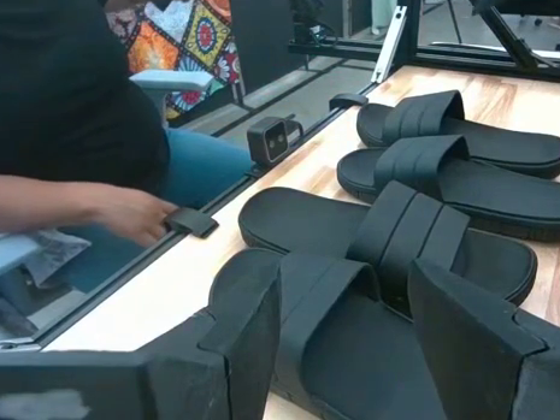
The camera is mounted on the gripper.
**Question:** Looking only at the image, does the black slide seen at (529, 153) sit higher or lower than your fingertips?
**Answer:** higher

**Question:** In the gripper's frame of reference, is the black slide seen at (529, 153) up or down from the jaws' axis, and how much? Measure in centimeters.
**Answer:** 4.0 down

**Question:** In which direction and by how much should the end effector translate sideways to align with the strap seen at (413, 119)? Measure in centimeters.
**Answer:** 10.9 right

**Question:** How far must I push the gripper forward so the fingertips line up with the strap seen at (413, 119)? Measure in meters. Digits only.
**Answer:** 0.369

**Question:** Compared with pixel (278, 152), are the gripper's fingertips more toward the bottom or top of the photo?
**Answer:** bottom

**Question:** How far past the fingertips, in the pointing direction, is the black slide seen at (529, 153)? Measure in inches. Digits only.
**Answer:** 12.7

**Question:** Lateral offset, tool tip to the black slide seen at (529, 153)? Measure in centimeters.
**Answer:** 22.7 right

